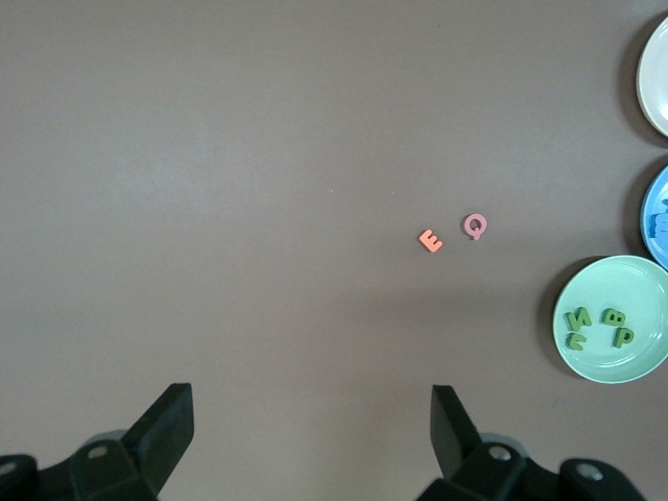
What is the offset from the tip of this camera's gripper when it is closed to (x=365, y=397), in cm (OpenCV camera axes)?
(5.5, 16.1, 46.9)

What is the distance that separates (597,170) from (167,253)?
652 millimetres

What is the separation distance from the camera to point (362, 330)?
620 mm

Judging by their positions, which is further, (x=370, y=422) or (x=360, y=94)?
(x=370, y=422)

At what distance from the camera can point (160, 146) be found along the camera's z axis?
22.71 inches

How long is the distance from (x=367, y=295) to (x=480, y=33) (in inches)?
16.18

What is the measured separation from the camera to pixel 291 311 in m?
0.61

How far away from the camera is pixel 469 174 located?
596 millimetres

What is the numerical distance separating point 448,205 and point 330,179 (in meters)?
0.18

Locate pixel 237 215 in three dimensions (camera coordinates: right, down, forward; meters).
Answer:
(-0.146, -0.058, 0.592)

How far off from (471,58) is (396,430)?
1.882 feet

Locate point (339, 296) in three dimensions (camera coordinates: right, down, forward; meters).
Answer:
(0.004, 0.064, 0.612)

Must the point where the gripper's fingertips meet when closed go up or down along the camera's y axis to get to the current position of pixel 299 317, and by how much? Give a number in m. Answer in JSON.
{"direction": "down", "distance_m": 0.033}

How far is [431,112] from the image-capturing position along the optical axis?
1.914 ft

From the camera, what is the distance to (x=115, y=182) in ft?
1.91

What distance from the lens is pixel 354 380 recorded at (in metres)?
0.63

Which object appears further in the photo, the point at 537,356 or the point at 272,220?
the point at 537,356

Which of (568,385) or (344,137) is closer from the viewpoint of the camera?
(344,137)

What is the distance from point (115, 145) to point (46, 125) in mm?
99

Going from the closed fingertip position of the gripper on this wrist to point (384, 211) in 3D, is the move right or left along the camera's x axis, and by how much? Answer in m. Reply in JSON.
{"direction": "right", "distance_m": 0.080}

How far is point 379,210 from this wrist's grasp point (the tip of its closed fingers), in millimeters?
458

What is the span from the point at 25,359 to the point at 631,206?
37.43 inches

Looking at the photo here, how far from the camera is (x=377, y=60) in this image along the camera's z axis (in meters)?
0.57

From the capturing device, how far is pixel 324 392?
63.1 centimetres

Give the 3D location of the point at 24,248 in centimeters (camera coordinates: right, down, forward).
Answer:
(-46.0, -0.9, 58.9)
